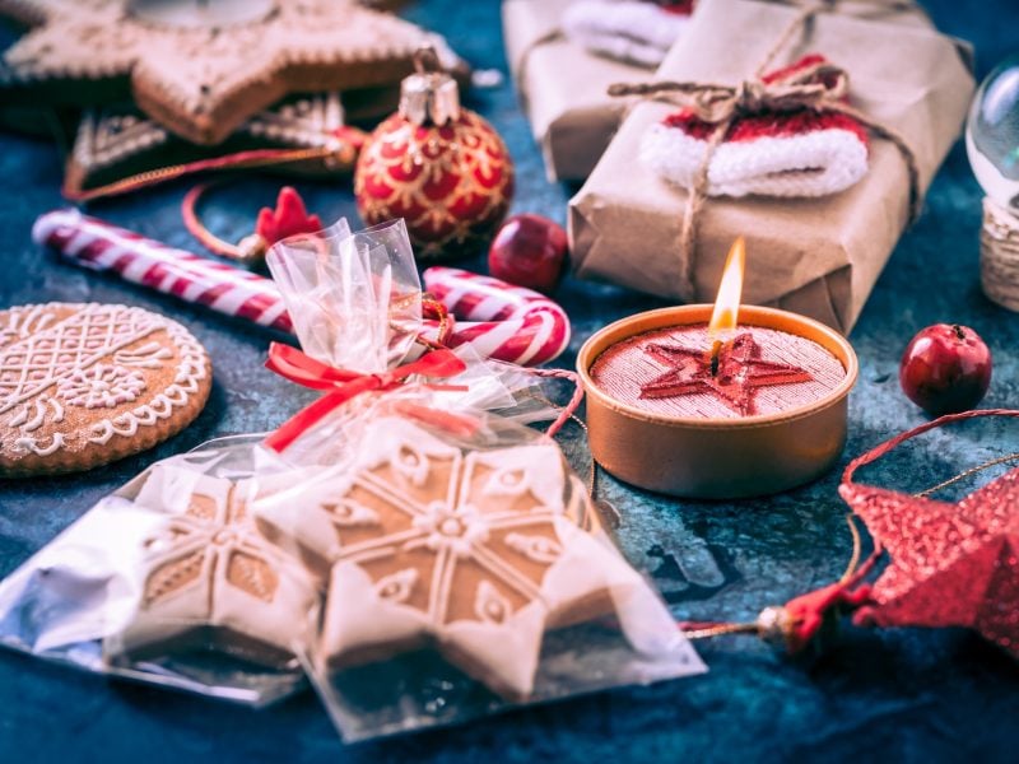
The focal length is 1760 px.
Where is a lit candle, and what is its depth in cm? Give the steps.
Location: (717, 396)
Endpoints: (590, 399), (847, 391)
Apparent size = √((847 - 590)² + (399 - 391)²) = 257 px
Real size ≈ 5.8 cm
Depth = focal length × real size / apparent size = 1760 × 5.8 / 257 = 39.7 cm
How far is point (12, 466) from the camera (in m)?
0.42
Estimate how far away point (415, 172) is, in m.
0.49
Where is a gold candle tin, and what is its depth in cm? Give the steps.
Location: (717, 439)
Endpoints: (587, 422), (845, 422)
Apparent size = 845 - 587 = 258 px
Real size ≈ 5.7 cm
Depth = focal length × real size / apparent size = 1760 × 5.7 / 258 = 38.9 cm
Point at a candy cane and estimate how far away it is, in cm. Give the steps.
Location: (261, 297)
Endpoints: (32, 236), (567, 335)
Apparent size = √((567 - 32)² + (335 - 236)²) = 544 px
Real size ≈ 14.7 cm
Depth = focal length × real size / apparent size = 1760 × 14.7 / 544 = 47.6 cm
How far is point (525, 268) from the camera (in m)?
0.48
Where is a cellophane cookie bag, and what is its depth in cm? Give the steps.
Location: (440, 520)
Endpoints: (287, 245), (539, 699)
Apparent size = √((539 - 287)² + (699 - 245)²) = 519 px
Real size ≈ 10.6 cm
Depth = focal length × real size / apparent size = 1760 × 10.6 / 519 = 35.9 cm
